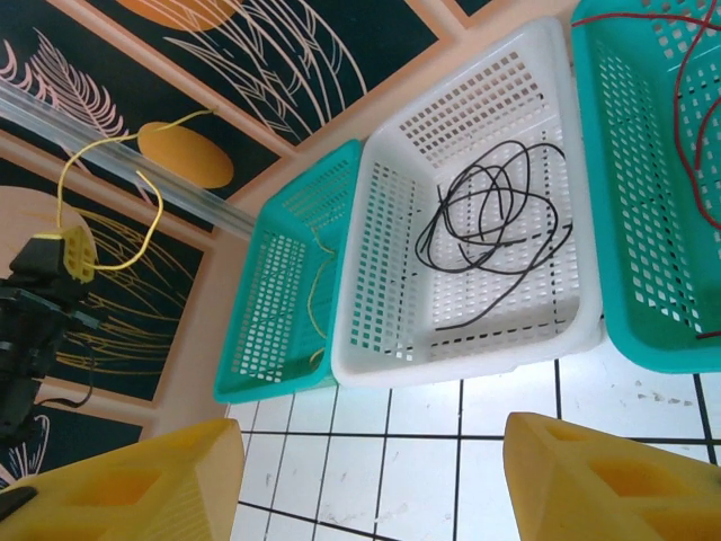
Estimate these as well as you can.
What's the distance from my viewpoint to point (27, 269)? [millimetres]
Roughly 414 millimeters from the viewpoint.
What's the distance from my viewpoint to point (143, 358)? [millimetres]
Roughly 794 millimeters from the viewpoint.
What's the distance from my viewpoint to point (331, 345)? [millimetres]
Roughly 463 millimeters from the viewpoint.
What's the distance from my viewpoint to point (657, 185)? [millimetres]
Roughly 354 millimeters from the viewpoint.
